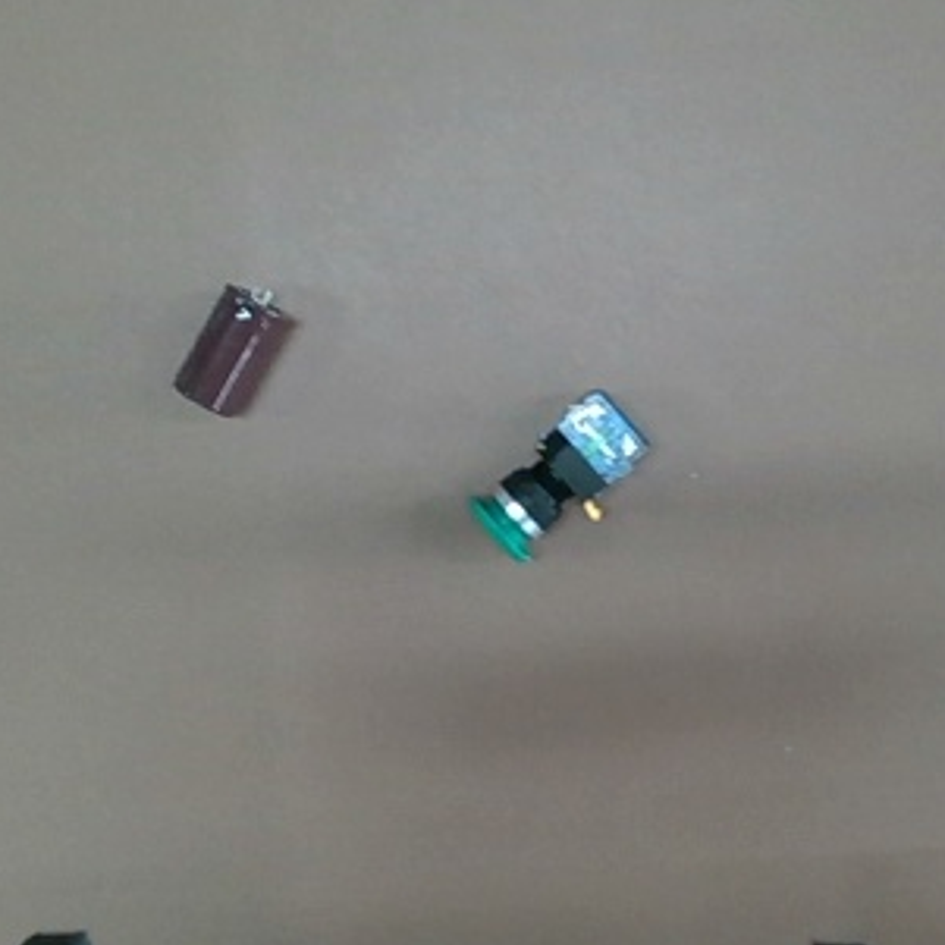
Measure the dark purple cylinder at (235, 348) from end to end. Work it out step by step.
Physical span: about 5.8 cm
Endpoints: (203, 407), (268, 292)
Span in pixels = sqrt((268 - 203)^2 + (407 - 292)^2) = 132 px
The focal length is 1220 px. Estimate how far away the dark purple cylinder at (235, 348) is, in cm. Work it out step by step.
Distance = focal length * physical span / span in pixels = 1220 * 5.8 / 132 = 53.6 cm
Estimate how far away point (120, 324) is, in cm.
54.3
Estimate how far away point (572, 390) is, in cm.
54.4
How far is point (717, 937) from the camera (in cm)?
58.3
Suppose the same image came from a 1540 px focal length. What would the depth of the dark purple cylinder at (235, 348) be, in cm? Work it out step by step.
Distance = focal length * physical span / span in pixels = 1540 * 5.8 / 132 = 67.7 cm
